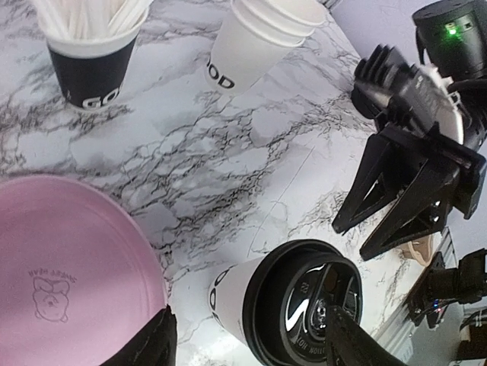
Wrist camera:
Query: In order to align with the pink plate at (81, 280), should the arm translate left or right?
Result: left
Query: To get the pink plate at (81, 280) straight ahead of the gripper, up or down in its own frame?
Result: down
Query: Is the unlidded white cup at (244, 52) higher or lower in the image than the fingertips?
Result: higher
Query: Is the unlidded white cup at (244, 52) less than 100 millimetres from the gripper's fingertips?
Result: no
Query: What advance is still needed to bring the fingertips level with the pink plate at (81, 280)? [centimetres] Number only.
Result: 6.2
